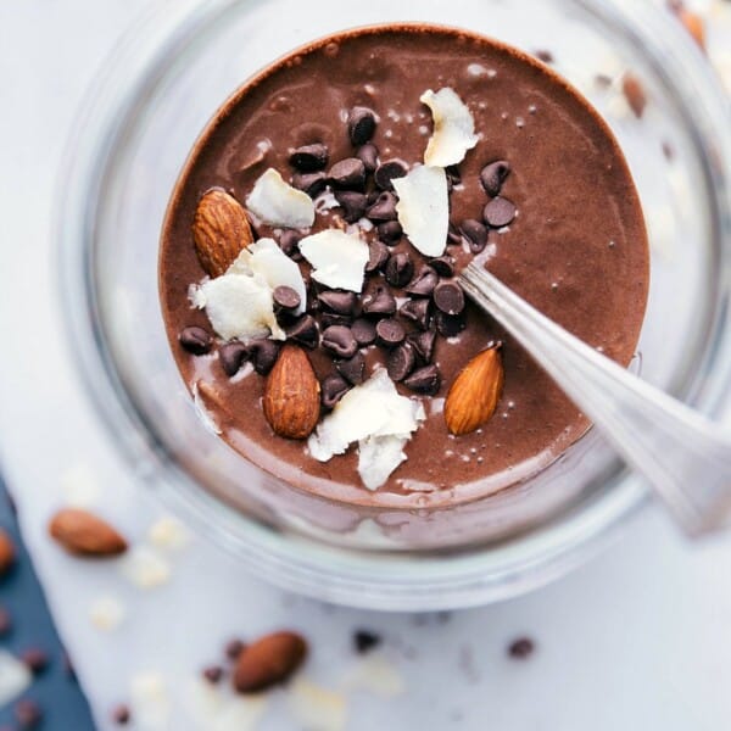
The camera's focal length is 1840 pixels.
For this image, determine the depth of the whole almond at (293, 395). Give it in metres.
0.449

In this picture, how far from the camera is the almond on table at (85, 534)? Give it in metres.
0.490

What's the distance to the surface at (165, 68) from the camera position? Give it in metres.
0.457

